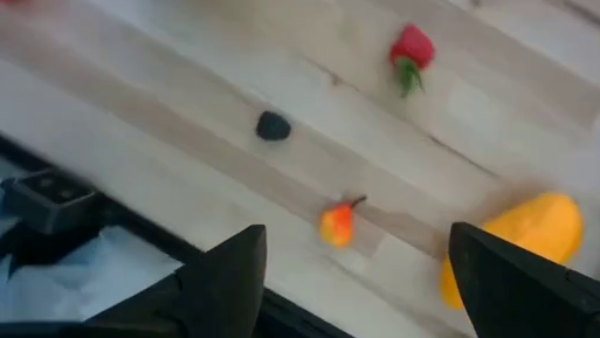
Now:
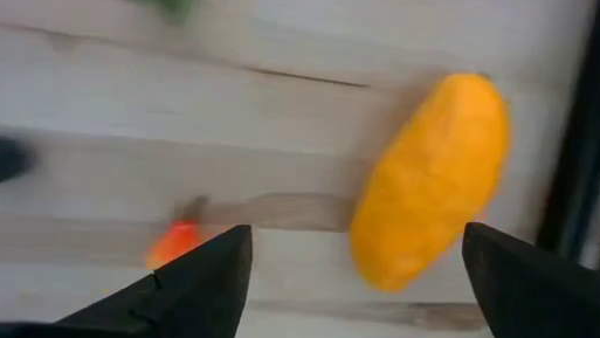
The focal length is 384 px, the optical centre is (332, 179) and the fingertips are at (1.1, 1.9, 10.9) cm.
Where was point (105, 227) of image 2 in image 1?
[302, 189]
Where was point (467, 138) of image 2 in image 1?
[548, 233]
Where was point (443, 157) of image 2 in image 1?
[529, 237]
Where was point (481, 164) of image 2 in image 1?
[551, 253]
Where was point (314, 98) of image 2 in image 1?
[458, 169]
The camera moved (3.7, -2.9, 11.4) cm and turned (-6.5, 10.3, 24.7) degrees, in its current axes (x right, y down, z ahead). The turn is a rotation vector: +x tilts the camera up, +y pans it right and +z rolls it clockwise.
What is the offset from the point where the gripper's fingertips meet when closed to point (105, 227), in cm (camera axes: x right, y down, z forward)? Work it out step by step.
In image 1: (302, 189)
Lens distortion: small
Corrected for the turn = (302, 189) rotated by (6.5, -10.3, -24.7) degrees = (231, 173)
Shift in x = 231 - 105 = 126 px
Pixels from centre = 231 - 332 = -101 px
Depth = (focal length * move right - pixels from centre * move ahead) / shift = (384 * 3.7 - (-101) * 11.4) / 126 = (1420.8 - (-1151.4)) / 126 = 2572.2 / 126 = 20.4 cm
Right of the camera = (x - centre x) * depth / focal length = (105 - 332) * 20.4 / 384 = -12.1 cm
Down from the camera = (y - centre y) * depth / focal length = (227 - 179) * 20.4 / 384 = 2.5 cm
Offset = (right, down, depth) - fingertips = (-12.1, 2.5, 20.4) - (1.1, 1.9, 10.9) = (-13.2, 0.6, 9.5) cm
Between the fingers? no
